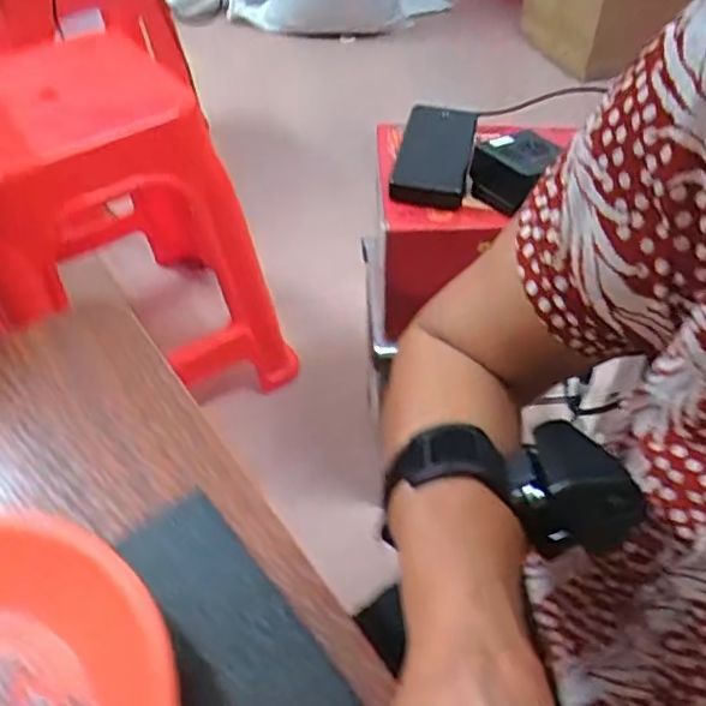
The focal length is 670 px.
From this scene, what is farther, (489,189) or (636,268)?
(489,189)

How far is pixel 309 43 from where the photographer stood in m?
1.635

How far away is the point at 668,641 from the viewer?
0.306 m

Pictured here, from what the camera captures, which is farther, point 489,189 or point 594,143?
point 489,189

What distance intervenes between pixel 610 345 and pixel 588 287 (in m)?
0.034

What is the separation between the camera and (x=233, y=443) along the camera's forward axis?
107.8 cm

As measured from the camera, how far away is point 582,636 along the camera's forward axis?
34.4 centimetres

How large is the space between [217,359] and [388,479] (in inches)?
27.68

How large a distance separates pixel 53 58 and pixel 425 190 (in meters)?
0.488

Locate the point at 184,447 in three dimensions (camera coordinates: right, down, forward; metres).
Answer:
(-0.096, 0.054, 0.382)

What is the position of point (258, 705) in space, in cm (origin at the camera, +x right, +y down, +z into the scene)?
(-3.8, 14.2, 27.1)

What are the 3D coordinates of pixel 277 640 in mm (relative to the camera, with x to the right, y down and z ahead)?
(-33, 125, 291)

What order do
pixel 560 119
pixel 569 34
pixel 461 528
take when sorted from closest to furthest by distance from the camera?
pixel 461 528
pixel 560 119
pixel 569 34

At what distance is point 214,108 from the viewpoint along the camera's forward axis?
56.53 inches

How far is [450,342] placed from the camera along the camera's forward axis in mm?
332

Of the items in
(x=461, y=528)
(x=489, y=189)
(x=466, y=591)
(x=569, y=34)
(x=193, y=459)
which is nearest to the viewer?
(x=466, y=591)

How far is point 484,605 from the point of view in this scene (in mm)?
202

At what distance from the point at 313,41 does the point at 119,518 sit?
1.551m

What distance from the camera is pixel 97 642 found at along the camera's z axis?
283mm

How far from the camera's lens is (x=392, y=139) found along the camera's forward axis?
0.724 m

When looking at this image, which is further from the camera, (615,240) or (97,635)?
(97,635)

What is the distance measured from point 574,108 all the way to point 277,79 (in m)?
1.006

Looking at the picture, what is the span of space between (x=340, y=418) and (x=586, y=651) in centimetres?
84.4
